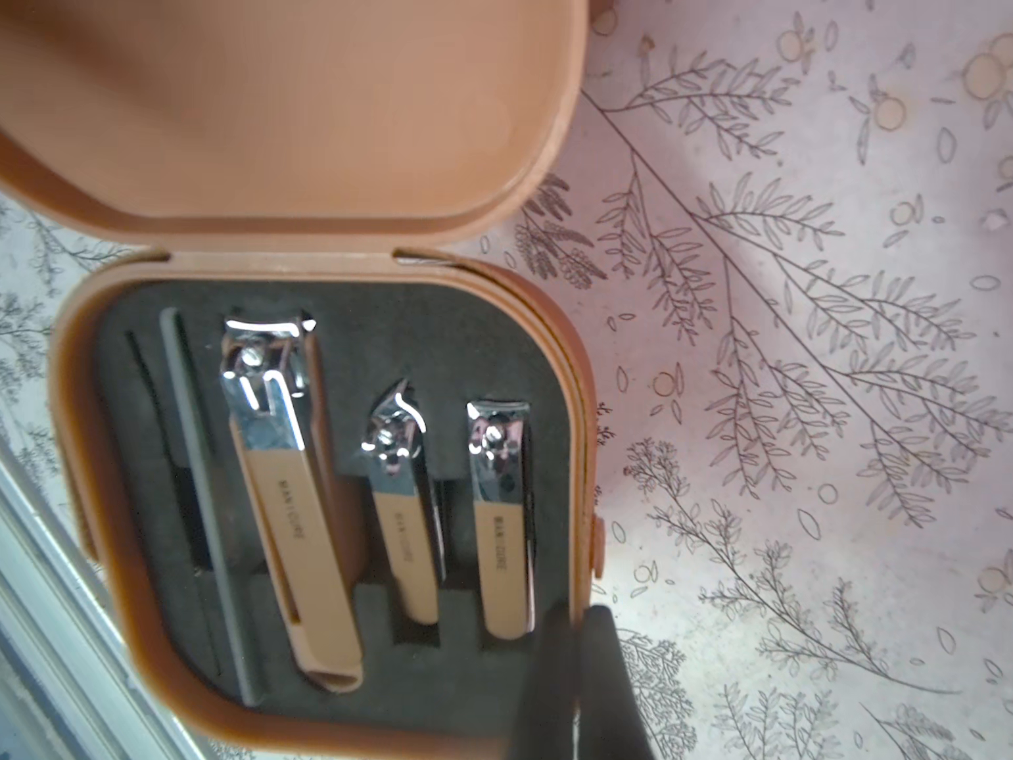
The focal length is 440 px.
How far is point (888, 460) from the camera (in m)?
0.14
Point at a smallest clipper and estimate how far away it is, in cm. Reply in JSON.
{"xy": [495, 420], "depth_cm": 8.6}
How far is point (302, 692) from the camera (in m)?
0.10
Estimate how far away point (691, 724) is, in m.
0.17
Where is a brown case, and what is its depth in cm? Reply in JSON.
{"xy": [325, 138], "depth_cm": 7.8}
